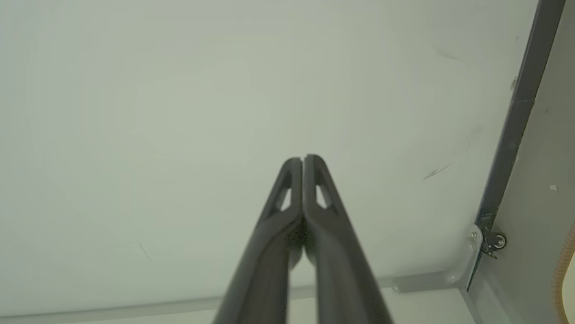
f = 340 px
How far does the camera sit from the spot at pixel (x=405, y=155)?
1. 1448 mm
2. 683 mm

2

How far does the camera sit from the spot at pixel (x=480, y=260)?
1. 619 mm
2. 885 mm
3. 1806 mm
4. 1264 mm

2

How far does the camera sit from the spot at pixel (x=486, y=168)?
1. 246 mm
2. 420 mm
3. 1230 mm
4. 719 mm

4

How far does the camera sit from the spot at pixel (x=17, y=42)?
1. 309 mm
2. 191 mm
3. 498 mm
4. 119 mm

3

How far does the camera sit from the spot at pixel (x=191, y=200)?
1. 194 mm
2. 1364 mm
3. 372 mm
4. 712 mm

4

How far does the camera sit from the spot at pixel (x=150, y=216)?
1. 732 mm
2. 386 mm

1

